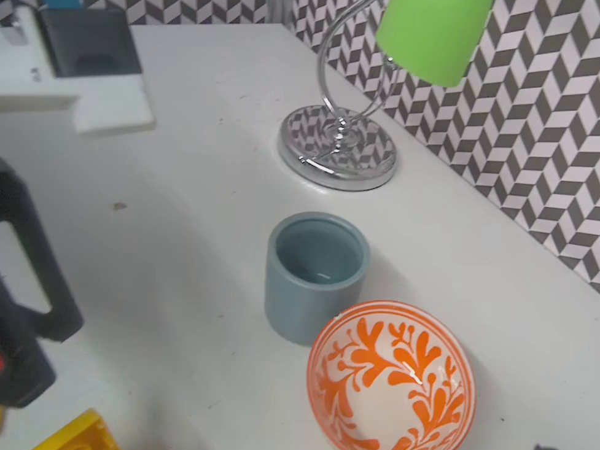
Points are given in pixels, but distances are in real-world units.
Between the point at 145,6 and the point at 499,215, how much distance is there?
1.981 ft

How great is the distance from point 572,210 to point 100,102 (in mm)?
458

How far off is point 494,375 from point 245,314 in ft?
0.729

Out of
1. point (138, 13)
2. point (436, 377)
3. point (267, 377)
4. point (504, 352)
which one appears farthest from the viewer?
point (138, 13)

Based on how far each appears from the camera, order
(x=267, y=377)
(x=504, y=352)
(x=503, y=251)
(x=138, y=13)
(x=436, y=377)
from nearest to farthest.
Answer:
(x=436, y=377)
(x=267, y=377)
(x=504, y=352)
(x=503, y=251)
(x=138, y=13)

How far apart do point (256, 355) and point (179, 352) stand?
5.4 cm

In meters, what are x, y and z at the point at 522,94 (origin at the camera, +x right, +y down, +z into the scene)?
(0.263, -0.145, 0.440)

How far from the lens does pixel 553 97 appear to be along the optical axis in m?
0.413

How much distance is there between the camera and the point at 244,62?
0.648 meters

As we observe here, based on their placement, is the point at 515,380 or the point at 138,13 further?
the point at 138,13

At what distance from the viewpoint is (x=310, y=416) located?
11.86 inches

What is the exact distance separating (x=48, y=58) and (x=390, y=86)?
0.483 metres

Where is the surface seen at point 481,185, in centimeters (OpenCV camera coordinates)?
(24.6, -5.0, 51.7)

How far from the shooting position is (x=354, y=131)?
1.739 ft

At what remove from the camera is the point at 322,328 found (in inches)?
11.53

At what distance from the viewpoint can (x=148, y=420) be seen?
29.4 cm

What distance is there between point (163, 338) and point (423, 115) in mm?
423

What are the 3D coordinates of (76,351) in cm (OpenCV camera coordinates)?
(-14.4, 8.0, 32.2)

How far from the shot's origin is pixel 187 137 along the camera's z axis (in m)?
0.503

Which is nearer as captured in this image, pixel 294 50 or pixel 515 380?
pixel 515 380

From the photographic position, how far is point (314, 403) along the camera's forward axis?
252 mm

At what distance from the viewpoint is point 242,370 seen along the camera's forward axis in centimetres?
32.1
